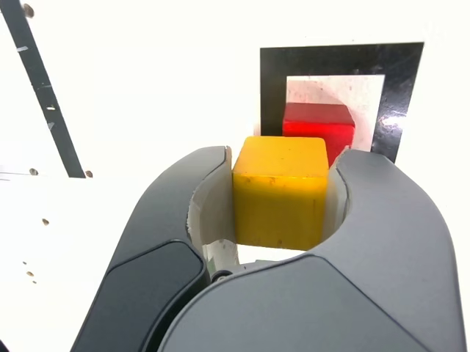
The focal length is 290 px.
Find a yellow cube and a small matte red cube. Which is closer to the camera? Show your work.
Yellow cube: pixel (286, 205), depth: about 11.6 cm
Small matte red cube: pixel (327, 121), depth: about 16.1 cm
Depths: 11.6 < 16.1
Closer to the camera: yellow cube
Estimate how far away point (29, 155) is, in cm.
27.6
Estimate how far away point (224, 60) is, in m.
0.20
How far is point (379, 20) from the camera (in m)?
0.17
